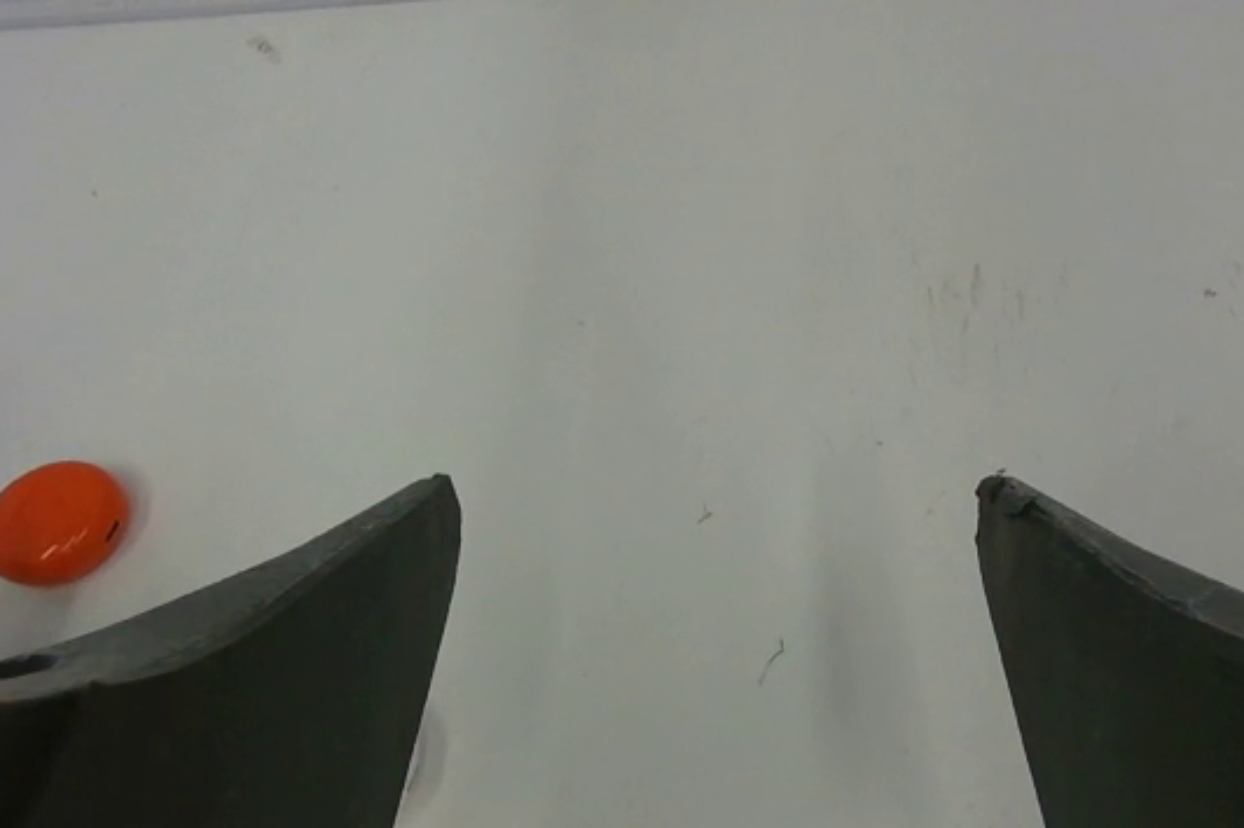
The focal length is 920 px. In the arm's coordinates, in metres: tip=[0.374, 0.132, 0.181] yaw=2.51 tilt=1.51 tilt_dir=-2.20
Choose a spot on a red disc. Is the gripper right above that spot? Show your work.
Red disc: pixel (54, 522)
Spot straight below the gripper: (767, 753)
Gap right in the picture ≈ -0.258 m
Gap up in the picture ≈ 0.081 m
Picture right, in the arm's axes = (cos(yaw), sin(yaw)) = (cos(2.51), sin(2.51)) = (-0.807, 0.590)
Picture up, in the arm's axes = (-sin(yaw), cos(yaw)) = (-0.590, -0.807)
Move = gap right * picture right + gap up * picture up = -0.258 * (-0.807, 0.590) + 0.081 * (-0.590, -0.807) = (0.160, -0.218) m
Goal = tip + move = (0.374, 0.132) + (0.160, -0.218) = (0.534, -0.086) m
Distance to move = sqrt(0.160^2 + (-0.218)^2) = 0.270 m
Lined up (within 0.02 m)? 0.270 >= 0.02, so no
